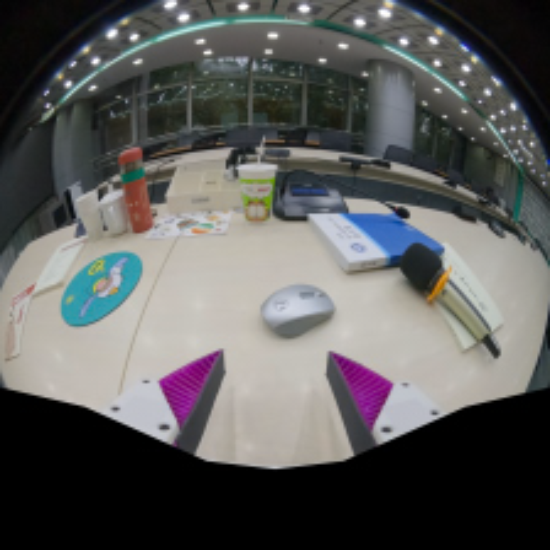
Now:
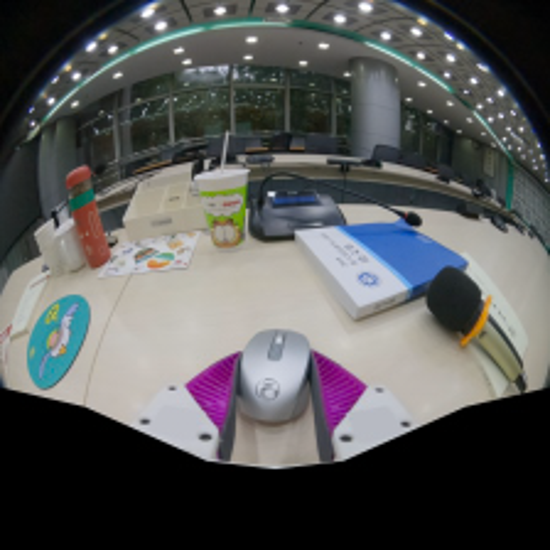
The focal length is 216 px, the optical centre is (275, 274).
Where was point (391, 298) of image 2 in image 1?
[373, 261]
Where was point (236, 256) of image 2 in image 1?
[263, 229]
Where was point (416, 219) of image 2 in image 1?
[404, 213]
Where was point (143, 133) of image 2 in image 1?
[159, 118]
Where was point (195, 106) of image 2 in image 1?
[212, 95]
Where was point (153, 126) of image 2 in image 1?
[169, 112]
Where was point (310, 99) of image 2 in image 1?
[327, 95]
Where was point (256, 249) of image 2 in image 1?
[278, 225]
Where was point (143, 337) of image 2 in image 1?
[196, 276]
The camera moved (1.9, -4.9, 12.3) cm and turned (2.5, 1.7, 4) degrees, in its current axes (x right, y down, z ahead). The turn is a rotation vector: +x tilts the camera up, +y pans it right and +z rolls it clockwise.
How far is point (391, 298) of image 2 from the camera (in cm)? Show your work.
In image 1: (373, 261)
Lens distortion: too large to triangulate
Depth by eye ≈ 24.0 cm
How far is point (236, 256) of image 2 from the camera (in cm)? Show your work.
In image 1: (263, 229)
Lens distortion: small
With the camera's turn undone = (263, 229) rotated by (-2.5, -1.7, -4) degrees = (254, 240)
Disparity in x = 254 - 236 = 18 px
Pixels from centre = 254 - 275 = -21 px
Depth = (focal length × move right - pixels from centre × move ahead) / disparity = (216 × 1.9 - (-21) × 12.3) / 18 = (410.4 - (-258.3)) / 18 = 668.7 / 18 = 37.2 cm
